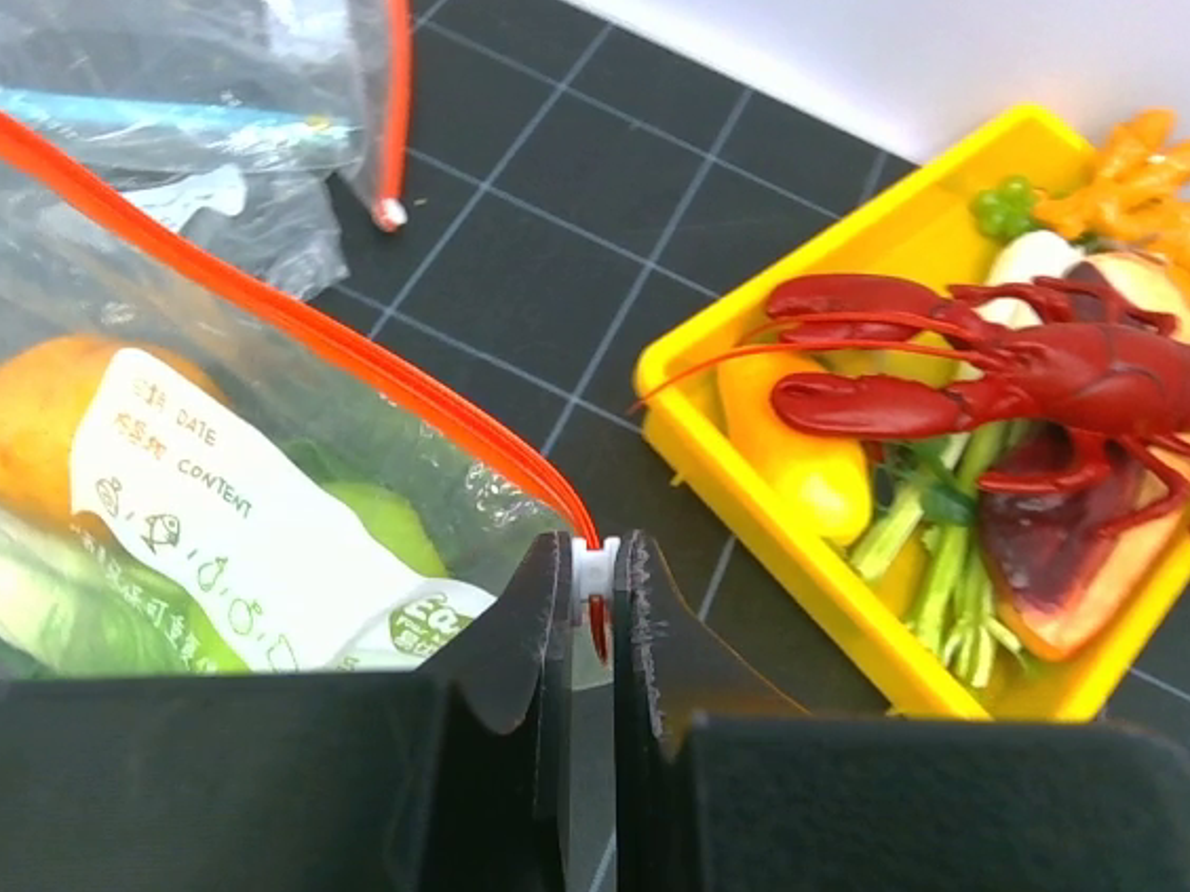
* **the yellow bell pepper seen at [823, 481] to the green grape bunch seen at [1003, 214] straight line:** 28.5 centimeters
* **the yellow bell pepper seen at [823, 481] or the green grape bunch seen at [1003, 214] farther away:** the green grape bunch
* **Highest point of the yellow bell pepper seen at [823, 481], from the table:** 6.0 centimeters
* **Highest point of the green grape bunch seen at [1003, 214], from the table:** 3.4 centimeters
